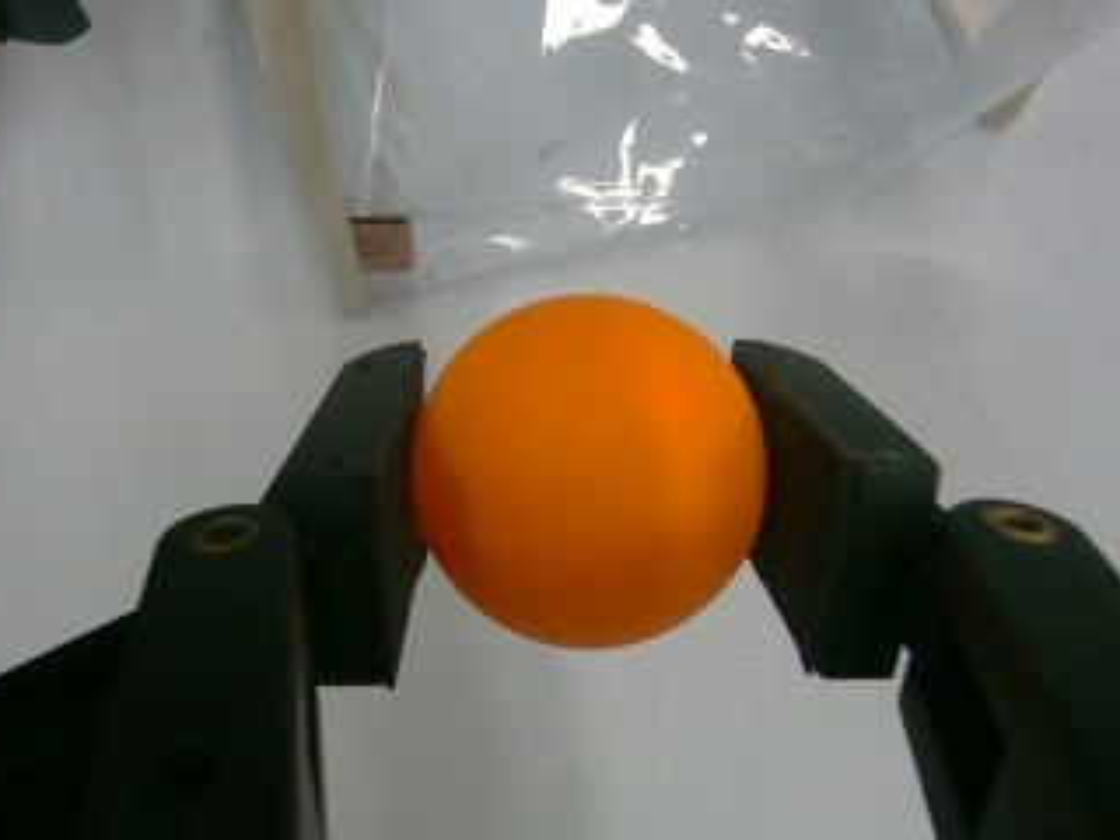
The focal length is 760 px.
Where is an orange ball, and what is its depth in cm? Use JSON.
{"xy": [589, 470], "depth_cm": 8.3}
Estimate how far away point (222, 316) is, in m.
0.276
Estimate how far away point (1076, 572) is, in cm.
6.5
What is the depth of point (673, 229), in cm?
27.3
